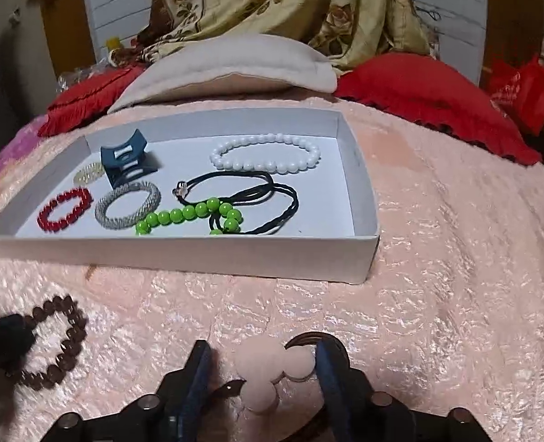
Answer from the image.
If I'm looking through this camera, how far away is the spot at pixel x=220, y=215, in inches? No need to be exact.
8 inches
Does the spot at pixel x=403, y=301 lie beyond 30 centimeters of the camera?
no
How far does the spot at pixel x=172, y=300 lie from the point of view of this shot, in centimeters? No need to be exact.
14 centimeters
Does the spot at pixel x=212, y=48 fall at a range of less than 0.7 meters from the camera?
yes
